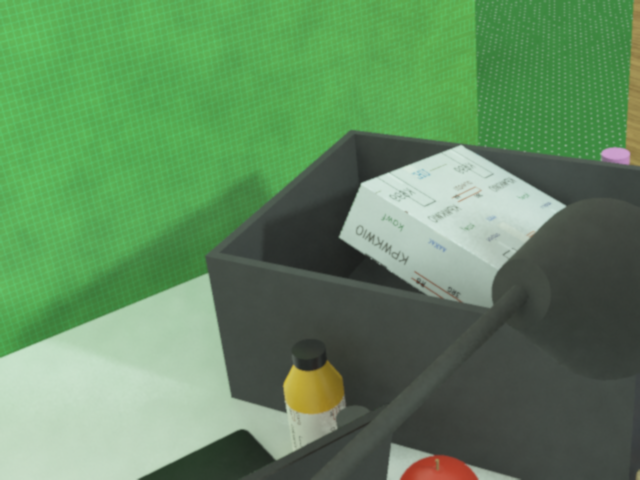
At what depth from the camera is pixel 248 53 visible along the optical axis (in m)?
1.223

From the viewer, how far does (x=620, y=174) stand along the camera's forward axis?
39.79 inches

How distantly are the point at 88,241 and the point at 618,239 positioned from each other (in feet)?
2.487

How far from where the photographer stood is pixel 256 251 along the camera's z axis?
1000mm

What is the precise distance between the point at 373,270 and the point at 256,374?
0.269 metres

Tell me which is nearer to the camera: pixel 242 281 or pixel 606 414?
pixel 606 414

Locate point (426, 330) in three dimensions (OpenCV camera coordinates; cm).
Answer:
(9.1, 7.7, 84.9)

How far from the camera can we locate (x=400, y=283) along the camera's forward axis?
117.1 cm

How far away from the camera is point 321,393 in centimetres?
86.4

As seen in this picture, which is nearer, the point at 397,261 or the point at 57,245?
the point at 397,261

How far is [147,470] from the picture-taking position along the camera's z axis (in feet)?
3.084

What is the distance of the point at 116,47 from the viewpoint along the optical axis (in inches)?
44.31

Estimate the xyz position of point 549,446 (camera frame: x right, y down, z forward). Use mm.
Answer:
(195, 175, 845)

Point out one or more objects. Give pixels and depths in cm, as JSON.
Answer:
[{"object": "bottle", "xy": [312, 393], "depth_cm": 86.3}]

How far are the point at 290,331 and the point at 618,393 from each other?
0.303 m

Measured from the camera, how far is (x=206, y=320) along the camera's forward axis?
45.30 inches

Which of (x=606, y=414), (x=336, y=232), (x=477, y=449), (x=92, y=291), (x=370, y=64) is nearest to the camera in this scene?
(x=606, y=414)

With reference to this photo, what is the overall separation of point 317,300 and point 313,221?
214mm
